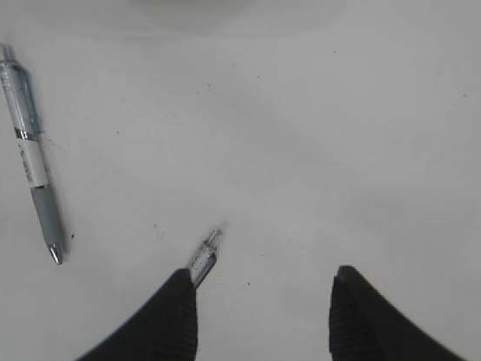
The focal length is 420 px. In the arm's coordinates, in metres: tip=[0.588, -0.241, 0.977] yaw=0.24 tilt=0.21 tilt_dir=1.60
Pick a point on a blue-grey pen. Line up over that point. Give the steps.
Blue-grey pen: at (15, 78)
Going straight down, the gripper lands at: (245, 168)
Error right in the image ≈ -0.149 m
Error up in the image ≈ 0.061 m
Image right, in the arm's axes = (cos(yaw), sin(yaw)) = (cos(0.24), sin(0.24)) = (0.971, 0.238)
Image up, in the arm's axes = (-sin(yaw), cos(yaw)) = (-0.238, 0.971)
Move = error right × image right + error up × image up = -0.149 × (0.971, 0.238) + 0.061 × (-0.238, 0.971) = (-0.159, 0.024) m
New position = tip + move = (0.588, -0.241) + (-0.159, 0.024) = (0.429, -0.217) m
Distance to move = √((-0.159)² + 0.024²) = 0.161 m
Already lined up (within 0.02 m)? 0.161 ≥ 0.02, so no
